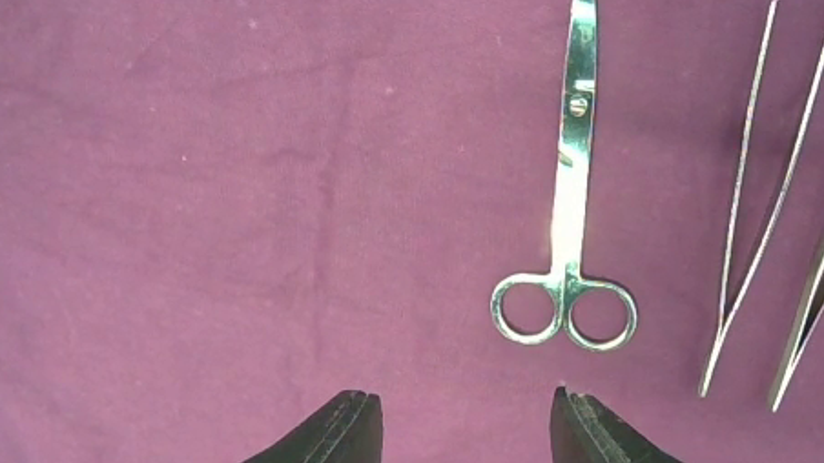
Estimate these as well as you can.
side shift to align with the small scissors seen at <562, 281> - 3.7cm right
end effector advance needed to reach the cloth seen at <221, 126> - 13.5cm
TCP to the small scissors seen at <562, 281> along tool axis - 9.1cm
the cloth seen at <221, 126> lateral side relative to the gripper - left
